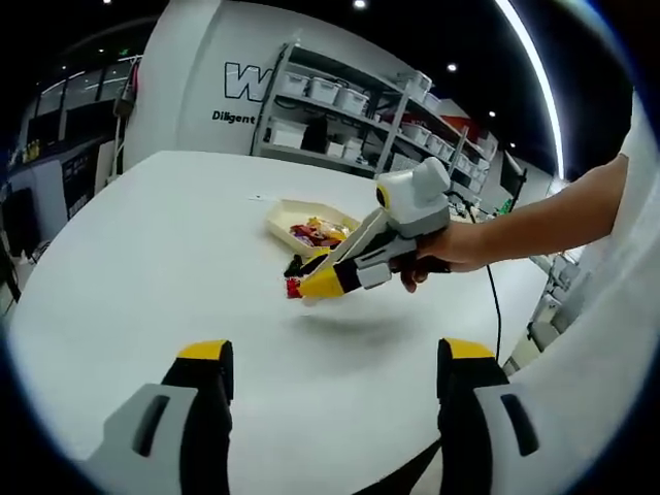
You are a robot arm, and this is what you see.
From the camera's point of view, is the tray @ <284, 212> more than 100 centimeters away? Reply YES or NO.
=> NO
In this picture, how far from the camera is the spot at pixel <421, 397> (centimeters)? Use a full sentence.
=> The depth of the spot at pixel <421, 397> is 19 centimeters.
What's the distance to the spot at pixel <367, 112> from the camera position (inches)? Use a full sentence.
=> The spot at pixel <367, 112> lies at roughly 102 inches from the camera.
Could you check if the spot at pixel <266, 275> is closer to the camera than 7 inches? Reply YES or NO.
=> NO
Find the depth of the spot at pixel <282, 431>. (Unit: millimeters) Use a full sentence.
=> In camera coordinates, the spot at pixel <282, 431> has a depth of 130 millimeters.
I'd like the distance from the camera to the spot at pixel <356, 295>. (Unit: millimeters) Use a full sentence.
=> The distance between the lens and the spot at pixel <356, 295> is 323 millimeters.
